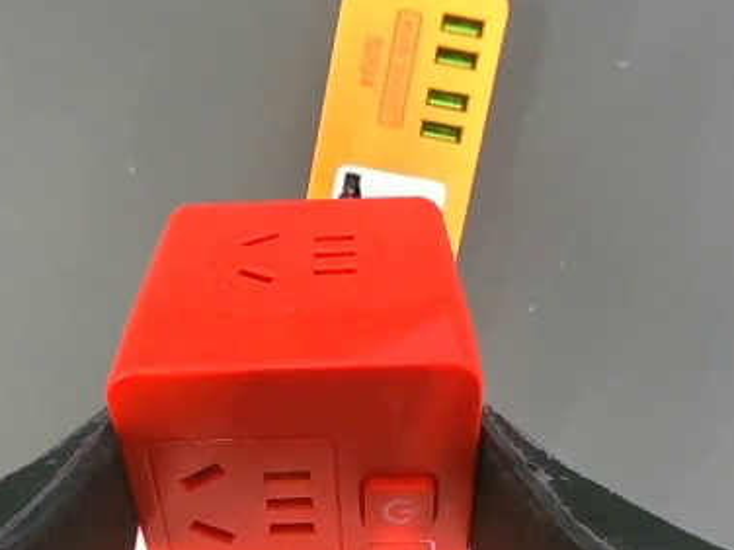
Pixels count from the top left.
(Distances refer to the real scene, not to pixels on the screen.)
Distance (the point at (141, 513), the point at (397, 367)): 52 millimetres
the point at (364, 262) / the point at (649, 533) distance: 68 millimetres
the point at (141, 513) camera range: 125 millimetres
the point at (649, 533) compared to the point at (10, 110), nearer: the point at (649, 533)
